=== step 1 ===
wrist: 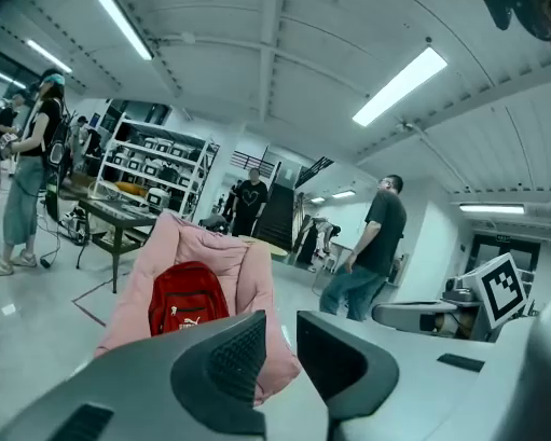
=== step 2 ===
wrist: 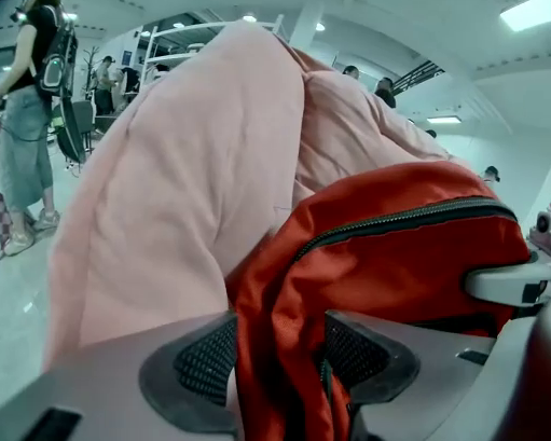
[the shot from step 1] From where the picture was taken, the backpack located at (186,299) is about 58 centimetres away.
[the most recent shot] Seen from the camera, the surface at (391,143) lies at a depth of 20 centimetres.
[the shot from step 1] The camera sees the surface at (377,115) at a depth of 146 centimetres.
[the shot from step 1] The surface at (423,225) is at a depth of 235 centimetres.
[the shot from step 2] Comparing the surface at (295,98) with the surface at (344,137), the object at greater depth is the surface at (344,137).
